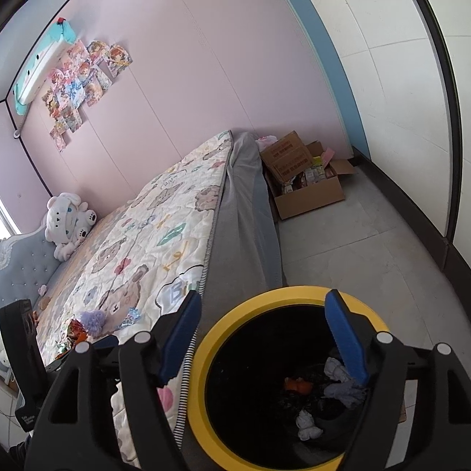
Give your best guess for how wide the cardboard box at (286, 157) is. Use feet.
around 0.9 ft

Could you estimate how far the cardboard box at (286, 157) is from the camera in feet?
around 4.4 ft

